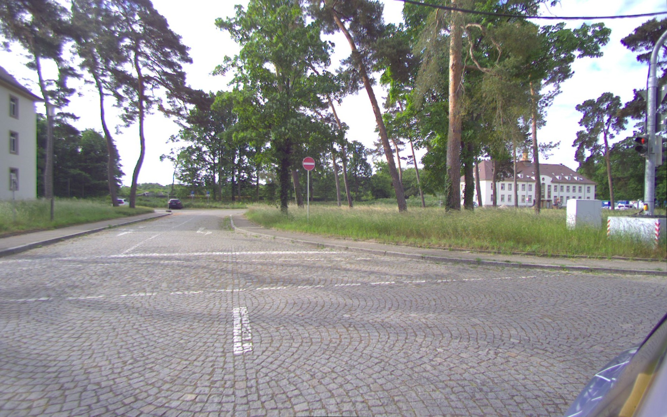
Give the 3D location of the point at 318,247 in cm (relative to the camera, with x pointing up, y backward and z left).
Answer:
(-144, -1210, 36)

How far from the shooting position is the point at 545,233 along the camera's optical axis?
1062cm

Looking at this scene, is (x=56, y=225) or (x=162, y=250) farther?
(x=56, y=225)

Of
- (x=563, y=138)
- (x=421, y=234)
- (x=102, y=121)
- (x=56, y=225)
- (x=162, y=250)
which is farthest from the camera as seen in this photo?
(x=102, y=121)

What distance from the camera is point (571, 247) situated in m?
10.0

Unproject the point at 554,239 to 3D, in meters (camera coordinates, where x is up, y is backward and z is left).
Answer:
(-1.03, -10.42, -6.80)

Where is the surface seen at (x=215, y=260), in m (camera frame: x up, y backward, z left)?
(-1.33, -8.46, 2.79)

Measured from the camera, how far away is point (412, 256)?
33.1 feet

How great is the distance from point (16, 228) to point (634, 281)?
62.9 ft

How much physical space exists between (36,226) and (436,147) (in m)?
22.4

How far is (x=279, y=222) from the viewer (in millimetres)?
18048

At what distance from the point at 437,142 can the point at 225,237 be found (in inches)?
723

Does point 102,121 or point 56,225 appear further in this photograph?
point 102,121

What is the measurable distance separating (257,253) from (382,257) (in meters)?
3.58

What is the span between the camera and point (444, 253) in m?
9.99

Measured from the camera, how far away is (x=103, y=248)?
10382 millimetres

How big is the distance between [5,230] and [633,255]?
20463 millimetres

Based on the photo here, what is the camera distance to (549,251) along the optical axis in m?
9.98

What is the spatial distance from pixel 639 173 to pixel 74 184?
122m

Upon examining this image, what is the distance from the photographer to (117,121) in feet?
117

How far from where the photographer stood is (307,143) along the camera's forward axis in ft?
68.2

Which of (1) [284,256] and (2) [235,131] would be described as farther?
(2) [235,131]

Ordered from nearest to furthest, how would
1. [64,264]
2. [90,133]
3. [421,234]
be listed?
[64,264]
[421,234]
[90,133]
